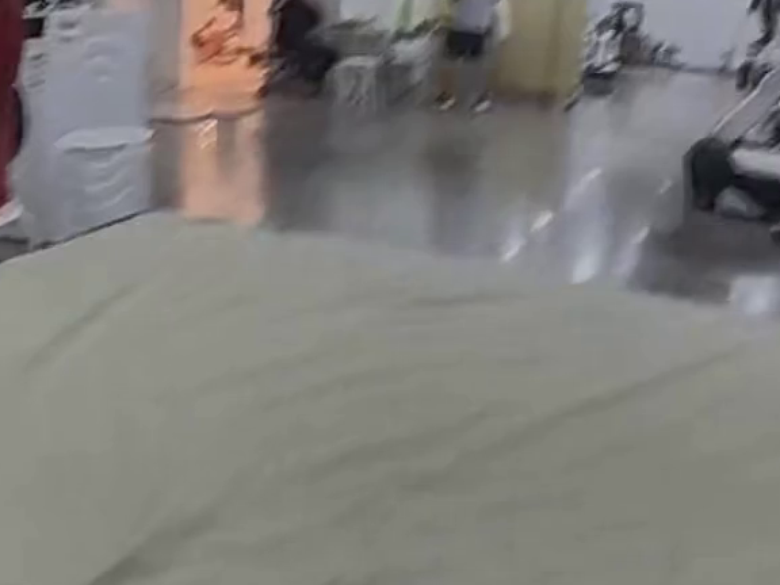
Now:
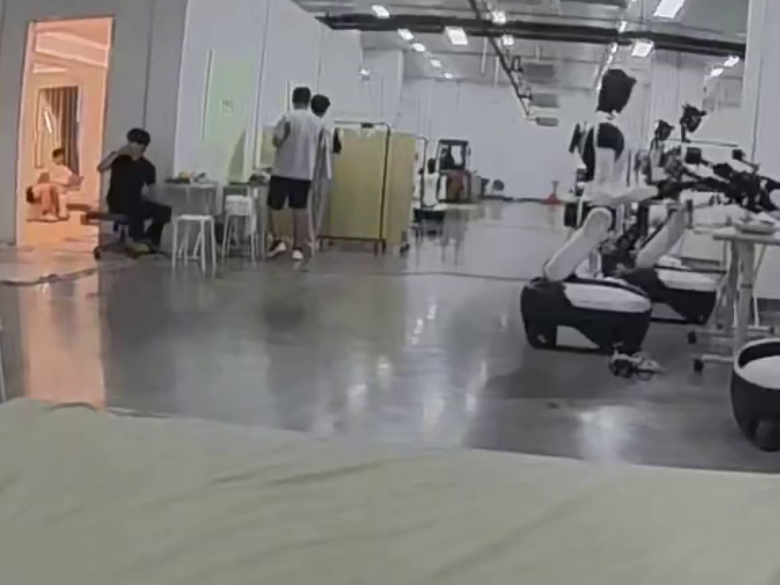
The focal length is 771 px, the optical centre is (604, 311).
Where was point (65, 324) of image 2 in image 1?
[225, 160]
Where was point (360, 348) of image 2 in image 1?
[521, 198]
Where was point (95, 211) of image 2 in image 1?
[261, 53]
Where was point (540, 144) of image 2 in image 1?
[718, 11]
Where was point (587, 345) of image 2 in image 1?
[750, 213]
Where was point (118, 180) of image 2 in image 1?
[285, 23]
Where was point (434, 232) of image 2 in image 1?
[602, 92]
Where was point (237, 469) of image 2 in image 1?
[375, 287]
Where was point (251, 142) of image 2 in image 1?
out of view
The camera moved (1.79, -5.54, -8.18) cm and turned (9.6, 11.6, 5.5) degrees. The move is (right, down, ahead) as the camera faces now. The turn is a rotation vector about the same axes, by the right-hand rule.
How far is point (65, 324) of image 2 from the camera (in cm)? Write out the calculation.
Match in image 1: (225, 160)
Lens distortion: too large to triangulate
Depth ≈ 395.4 cm
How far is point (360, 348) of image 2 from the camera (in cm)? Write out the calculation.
Match in image 1: (521, 198)
Lens distortion: small
Without the rotation = (521, 198) rotated by (-9.6, -11.6, -5.5) degrees = (354, 343)
Parallax in x = 354 - 360 = -6 px, too small to triangulate
Depth ≈ 413.4 cm
